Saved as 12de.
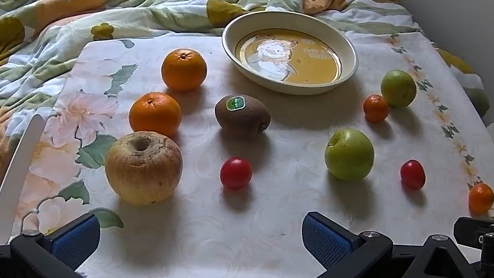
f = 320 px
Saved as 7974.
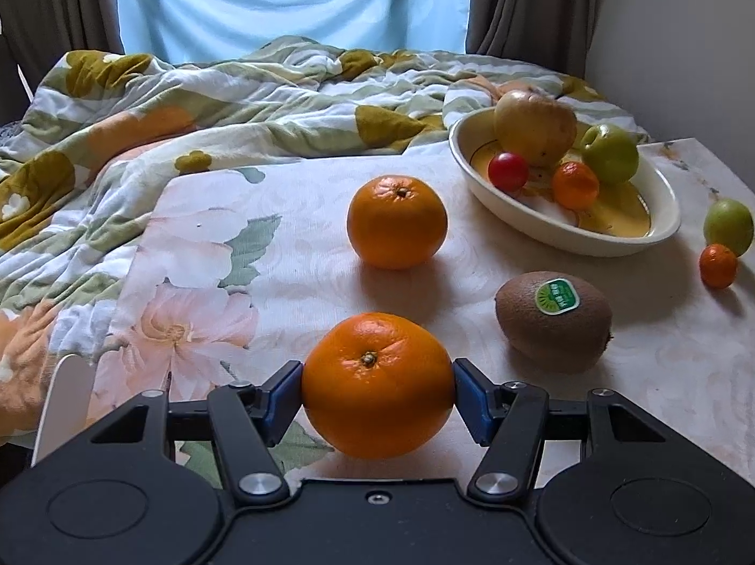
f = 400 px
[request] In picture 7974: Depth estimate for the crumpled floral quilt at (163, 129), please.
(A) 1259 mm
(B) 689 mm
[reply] (B)
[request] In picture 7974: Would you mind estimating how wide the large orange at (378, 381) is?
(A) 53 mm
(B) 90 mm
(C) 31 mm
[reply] (A)
